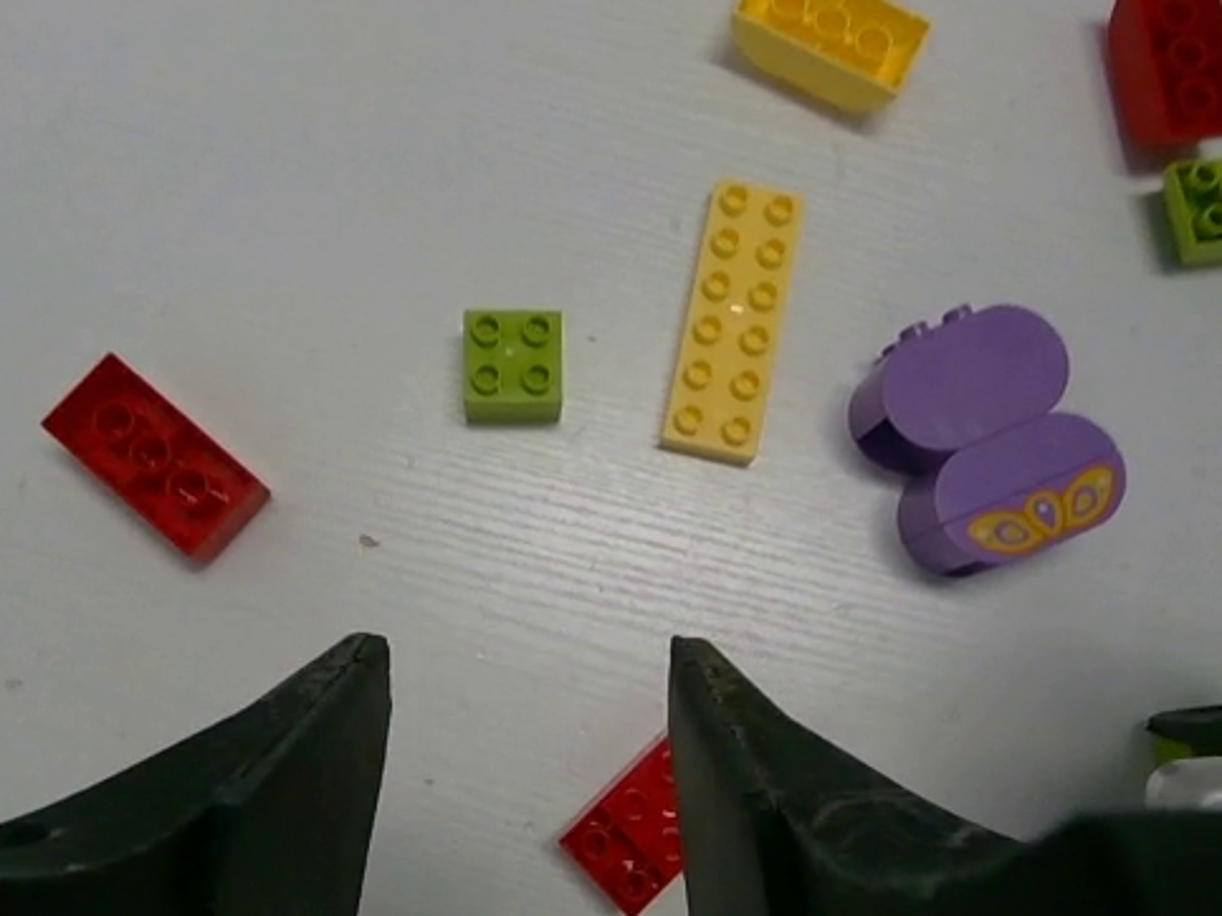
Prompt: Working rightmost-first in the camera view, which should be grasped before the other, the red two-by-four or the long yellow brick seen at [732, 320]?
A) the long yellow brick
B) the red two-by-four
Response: A) the long yellow brick

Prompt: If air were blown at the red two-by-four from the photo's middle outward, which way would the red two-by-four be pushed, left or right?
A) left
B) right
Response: A) left

